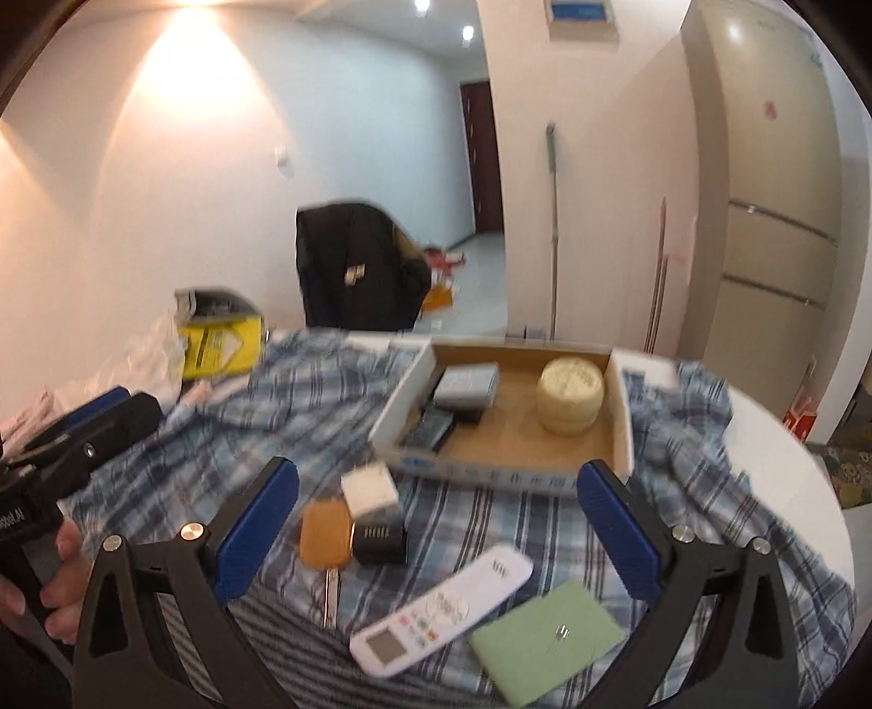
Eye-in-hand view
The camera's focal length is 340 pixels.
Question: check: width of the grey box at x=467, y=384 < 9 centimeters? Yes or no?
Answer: yes

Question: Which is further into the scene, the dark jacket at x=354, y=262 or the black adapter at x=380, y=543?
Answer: I think the dark jacket.

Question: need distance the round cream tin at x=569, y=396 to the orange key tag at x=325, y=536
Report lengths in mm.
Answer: About 261 millimeters.

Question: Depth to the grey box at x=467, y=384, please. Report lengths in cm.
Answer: Approximately 36.4 centimeters.

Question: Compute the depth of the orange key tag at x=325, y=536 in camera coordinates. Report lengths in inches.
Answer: The depth is 9.7 inches.

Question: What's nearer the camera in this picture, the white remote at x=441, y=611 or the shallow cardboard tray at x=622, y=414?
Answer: It's the white remote.

